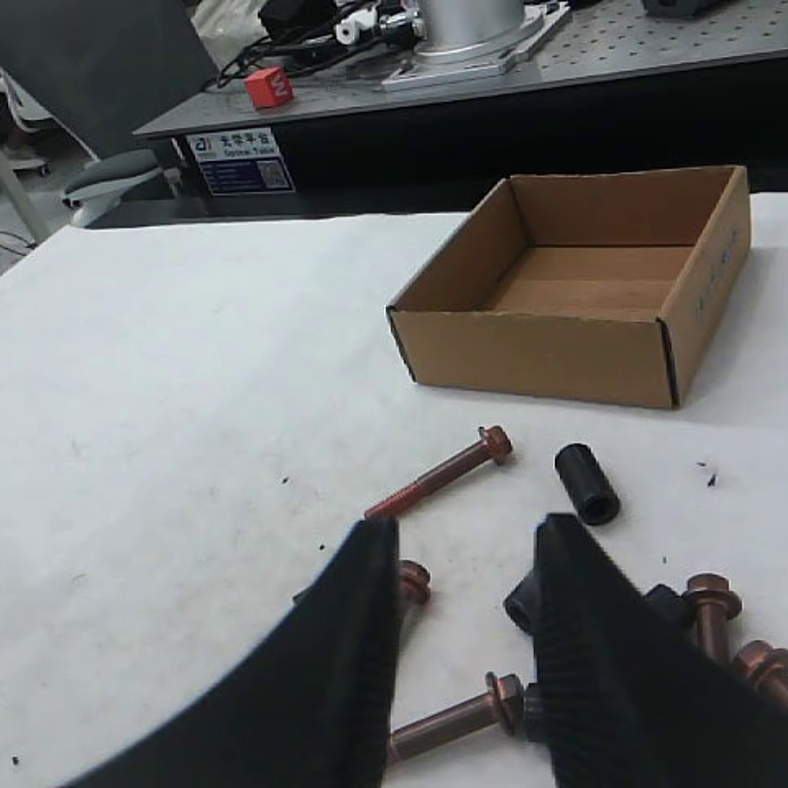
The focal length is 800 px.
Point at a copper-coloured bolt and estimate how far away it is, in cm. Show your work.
Location: (711, 595)
Edges: (704, 573), (728, 651)
Size in the image = √((728 - 704)² + (651 - 573)²) = 82 px
True size ≈ 2.6 cm
Distance from the camera = focal length × true size / size in the image = 800 × 2.6 / 82 = 25.4 cm
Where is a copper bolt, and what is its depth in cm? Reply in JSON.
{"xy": [493, 447], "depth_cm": 37.0}
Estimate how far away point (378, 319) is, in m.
0.523
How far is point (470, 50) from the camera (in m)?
0.726
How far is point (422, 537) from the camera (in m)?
0.348
